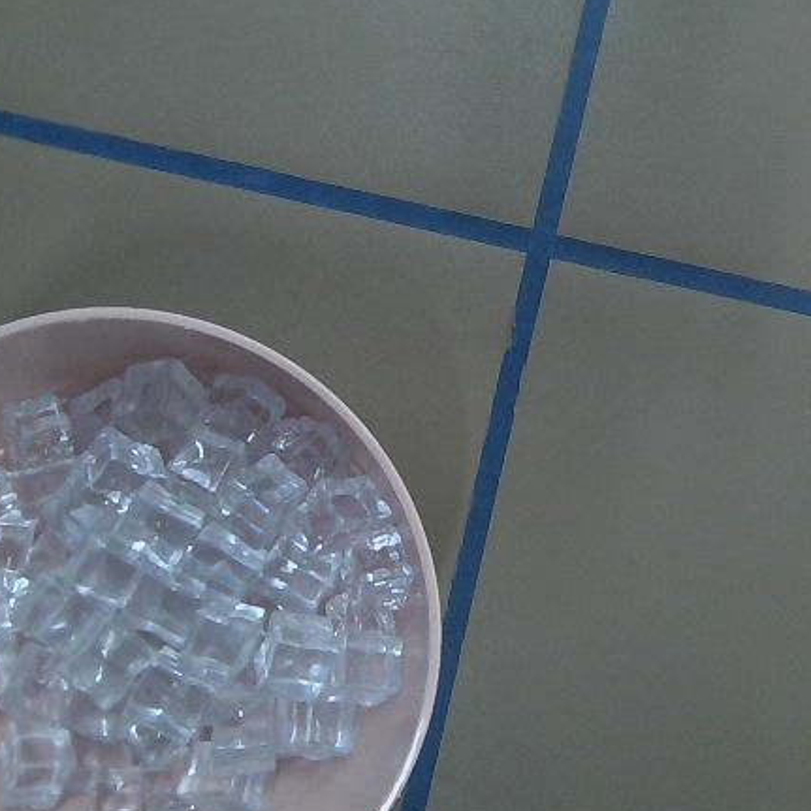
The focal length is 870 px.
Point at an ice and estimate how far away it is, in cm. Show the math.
Position in the image: (34, 757)
Opposite edges: (35, 725), (35, 808)
Apparent size = 808 − 725 = 83 px
Actual size ≈ 2.9 cm
Distance = focal length × actual size ÷ apparent size = 870 × 2.9 ÷ 83 = 30.4 cm
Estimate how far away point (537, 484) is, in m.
0.364
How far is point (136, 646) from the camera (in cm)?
30.7
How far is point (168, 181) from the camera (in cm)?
36.1
